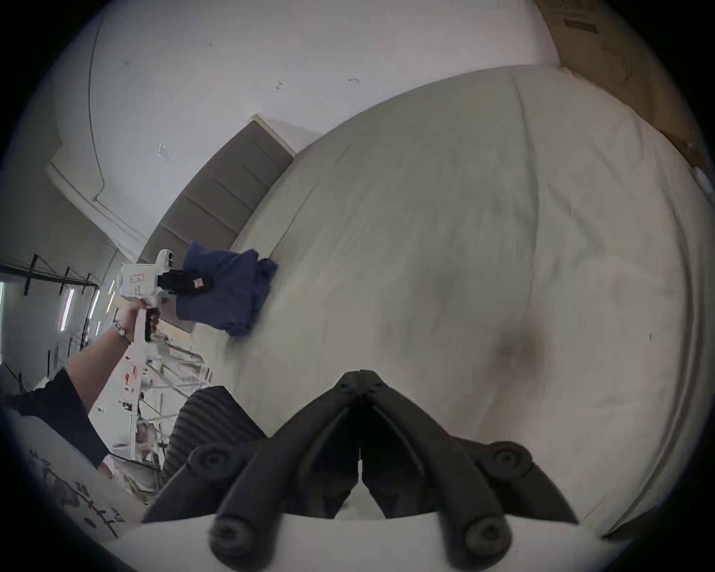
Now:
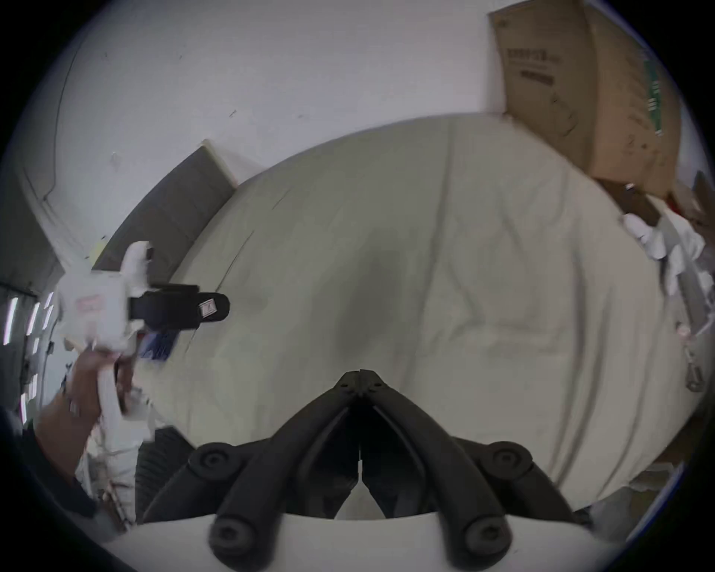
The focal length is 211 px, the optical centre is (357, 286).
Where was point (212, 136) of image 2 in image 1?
[261, 110]
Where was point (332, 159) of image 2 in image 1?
[393, 113]
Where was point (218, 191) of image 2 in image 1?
[276, 161]
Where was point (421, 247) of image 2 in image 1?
[512, 172]
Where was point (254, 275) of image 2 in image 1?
[317, 222]
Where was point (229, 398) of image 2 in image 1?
[281, 355]
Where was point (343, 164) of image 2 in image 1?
[405, 113]
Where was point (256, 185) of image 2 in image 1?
[315, 150]
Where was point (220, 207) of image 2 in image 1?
[279, 176]
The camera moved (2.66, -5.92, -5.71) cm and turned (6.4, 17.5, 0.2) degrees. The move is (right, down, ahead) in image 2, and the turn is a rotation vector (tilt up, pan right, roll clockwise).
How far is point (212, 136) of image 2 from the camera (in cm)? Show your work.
Same point in image 1: (261, 110)
Lens distortion: too large to triangulate
Depth by eye ~ 82.0 cm
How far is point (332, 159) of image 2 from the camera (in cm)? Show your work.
Same point in image 1: (393, 113)
Lens distortion: too large to triangulate
Depth by eye ~ 67.8 cm
